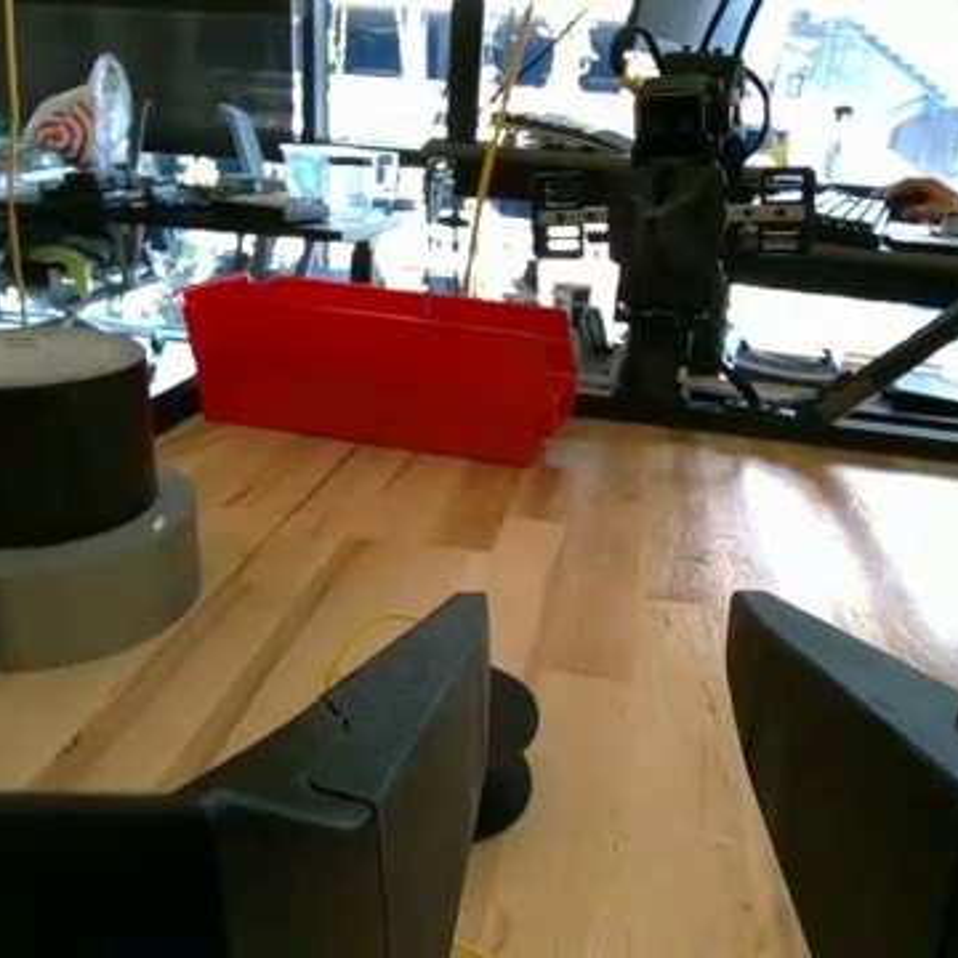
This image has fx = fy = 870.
Roughly where is the spool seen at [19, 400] relative to the camera, in mm? Use x right, y down, z forward for the axes and give x, y, z. (-204, -36, 357)
